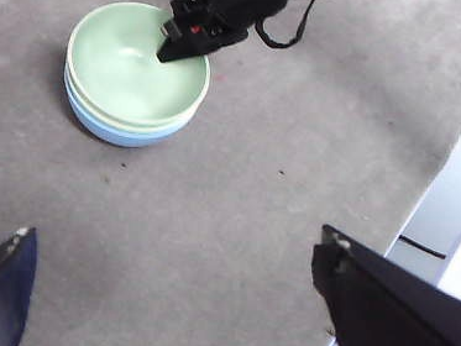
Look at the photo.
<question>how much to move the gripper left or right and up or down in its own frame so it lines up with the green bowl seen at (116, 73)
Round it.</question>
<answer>6 cm left and 7 cm down</answer>
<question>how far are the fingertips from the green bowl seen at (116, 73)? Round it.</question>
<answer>roughly 45 cm</answer>
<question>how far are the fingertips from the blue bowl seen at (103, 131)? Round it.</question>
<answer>roughly 42 cm</answer>
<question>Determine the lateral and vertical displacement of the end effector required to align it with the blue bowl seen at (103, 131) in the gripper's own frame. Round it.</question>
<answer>7 cm left and 12 cm down</answer>
